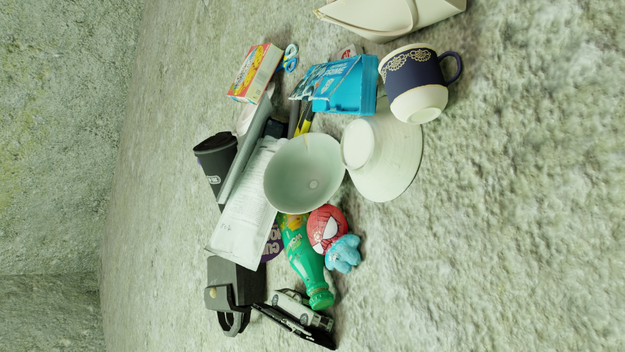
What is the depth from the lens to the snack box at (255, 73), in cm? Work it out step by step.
Edges: (270, 42), (240, 101)
Physical size parallel to the image plane ≈ 15.9 cm
Size in the image = √((270 − 240)² + (101 − 42)²) = 66 px
Focal length ≈ 450 px
Distance from the camera = focal length × physical size / size in the image = 450 × 15.9 / 66 = 108.4 cm
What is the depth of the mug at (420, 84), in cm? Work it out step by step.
Edges: (378, 69), (462, 69)
Physical size parallel to the image plane ≈ 11.8 cm
Size in the image = 462 − 378 = 84 px
Distance from the camera = focal length × physical size / size in the image = 450 × 11.8 / 84 = 63.2 cm
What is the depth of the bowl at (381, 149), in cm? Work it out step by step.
Edges: (421, 125), (363, 196)
Physical size parallel to the image plane ≈ 14.8 cm
Size in the image = √((421 − 363)² + (196 − 125)²) = 92 px
Distance from the camera = focal length × physical size / size in the image = 450 × 14.8 / 92 = 72.4 cm
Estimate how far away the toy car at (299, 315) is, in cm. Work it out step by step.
Edges: (260, 302), (335, 350)
Physical size parallel to the image plane ≈ 17.1 cm
Size in the image = √((335 − 260)² + (350 − 302)²) = 89 px
Distance from the camera = focal length × physical size / size in the image = 450 × 17.1 / 89 = 86.5 cm
